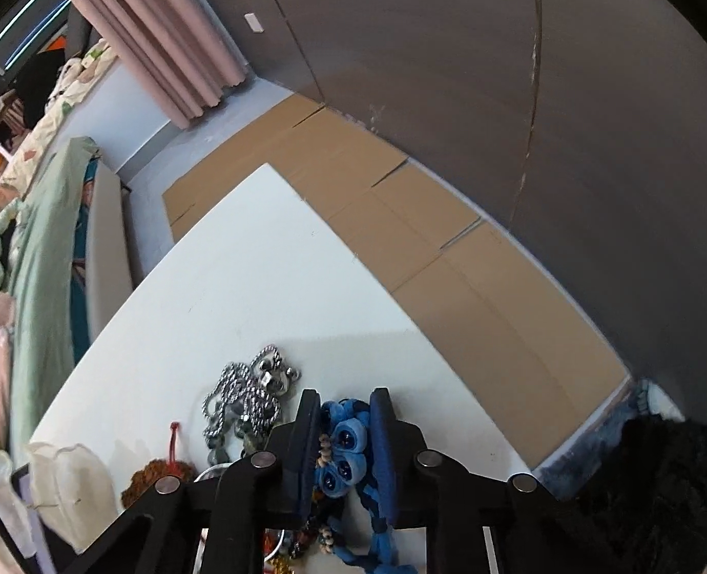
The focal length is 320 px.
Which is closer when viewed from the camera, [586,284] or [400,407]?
[400,407]

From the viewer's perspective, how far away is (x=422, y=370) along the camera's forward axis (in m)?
0.124

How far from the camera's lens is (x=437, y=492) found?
0.203ft

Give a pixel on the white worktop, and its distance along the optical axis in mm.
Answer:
[255,295], 166 mm

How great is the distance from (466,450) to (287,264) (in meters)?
0.126

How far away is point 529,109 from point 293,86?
3.274 ft

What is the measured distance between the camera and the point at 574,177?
1.144ft

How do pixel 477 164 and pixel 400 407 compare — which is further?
pixel 477 164

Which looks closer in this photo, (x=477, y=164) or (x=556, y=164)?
(x=556, y=164)

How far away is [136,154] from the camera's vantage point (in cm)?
120.2

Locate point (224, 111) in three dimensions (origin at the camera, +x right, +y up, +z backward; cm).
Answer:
(-58.0, 83.3, -121.6)

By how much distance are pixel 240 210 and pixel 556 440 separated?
579 mm

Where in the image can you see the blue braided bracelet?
(342, 454)

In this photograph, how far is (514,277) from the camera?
0.566m

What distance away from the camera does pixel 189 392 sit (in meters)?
0.155

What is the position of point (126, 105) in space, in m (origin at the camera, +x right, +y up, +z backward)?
(-1.024, 0.882, -0.997)

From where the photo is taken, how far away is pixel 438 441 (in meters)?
0.111

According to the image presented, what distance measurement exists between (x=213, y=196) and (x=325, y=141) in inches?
15.72

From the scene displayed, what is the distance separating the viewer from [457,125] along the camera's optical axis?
1.685 feet
